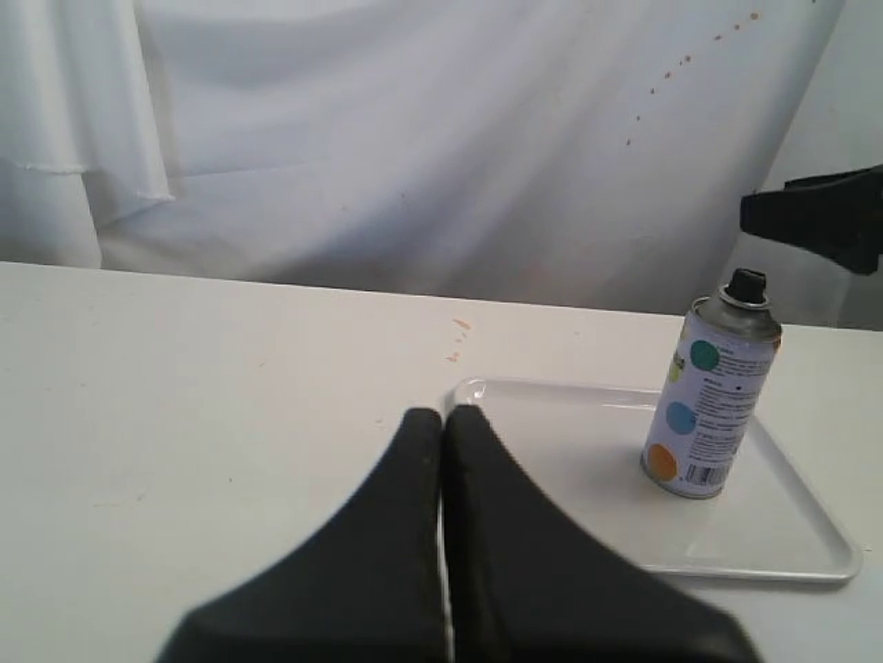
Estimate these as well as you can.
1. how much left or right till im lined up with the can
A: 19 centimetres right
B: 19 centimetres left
A
